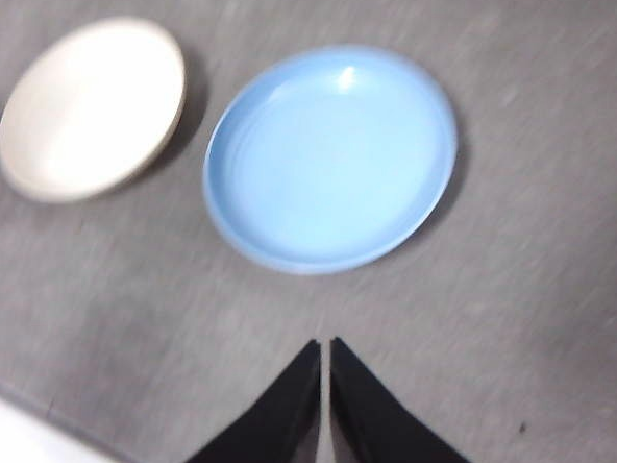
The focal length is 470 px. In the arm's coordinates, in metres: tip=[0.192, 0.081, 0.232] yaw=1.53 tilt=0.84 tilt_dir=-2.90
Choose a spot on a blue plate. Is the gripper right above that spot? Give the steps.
Blue plate: pixel (331, 159)
Spot straight below the gripper: (415, 417)
Gap right in the image ≈ -0.052 m
Gap up in the image ≈ 0.199 m
Image right, in the arm's axes = (cos(yaw), sin(yaw)) = (cos(1.53), sin(1.53)) = (0.041, 0.999)
Image up, in the arm's axes = (-sin(yaw), cos(yaw)) = (-0.999, 0.041)
Move = gap right × image right + gap up × image up = -0.052 × (0.041, 0.999) + 0.199 × (-0.999, 0.041) = (-0.201, -0.044) m
New position = tip + move = (0.192, 0.081) + (-0.201, -0.044) = (-0.009, 0.037) m
Distance to move = √((-0.201)² + (-0.044)²) = 0.206 m
Lined up (within 0.02 m)? 0.206 ≥ 0.02, so no
